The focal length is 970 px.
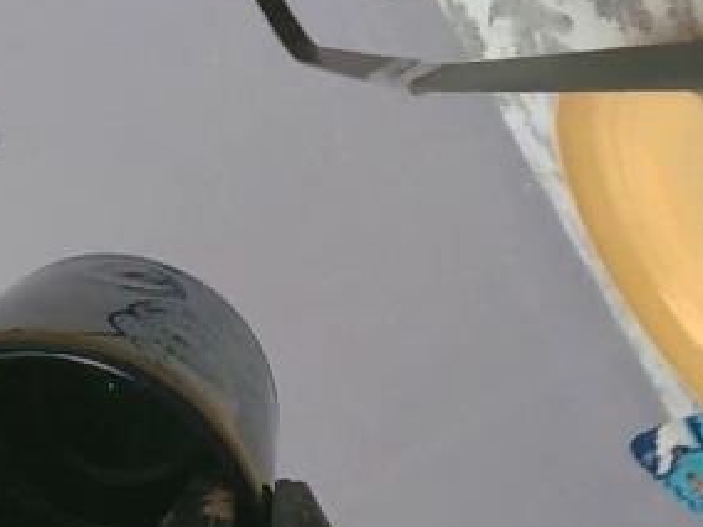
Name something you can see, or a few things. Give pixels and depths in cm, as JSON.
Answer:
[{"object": "dark blue mug", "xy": [48, 451], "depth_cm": 18.1}]

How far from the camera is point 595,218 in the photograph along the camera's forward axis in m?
0.468

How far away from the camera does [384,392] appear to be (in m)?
0.621

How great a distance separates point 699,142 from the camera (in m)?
0.379

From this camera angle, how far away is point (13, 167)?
0.585 m

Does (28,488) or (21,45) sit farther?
(21,45)

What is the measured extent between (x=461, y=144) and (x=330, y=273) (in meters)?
0.112

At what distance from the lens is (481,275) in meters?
0.623

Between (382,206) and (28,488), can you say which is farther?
(382,206)

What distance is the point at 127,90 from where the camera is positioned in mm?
590

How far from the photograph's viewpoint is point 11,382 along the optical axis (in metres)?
0.178

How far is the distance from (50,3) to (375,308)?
10.56 inches

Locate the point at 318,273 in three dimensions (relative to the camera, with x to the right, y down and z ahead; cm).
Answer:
(-2.2, 0.7, 61.1)

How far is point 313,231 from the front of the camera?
0.609 m

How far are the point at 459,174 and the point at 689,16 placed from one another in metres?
0.273

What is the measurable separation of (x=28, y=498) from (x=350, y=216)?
0.450 metres

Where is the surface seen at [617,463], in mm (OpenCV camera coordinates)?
(174, 132, 642)
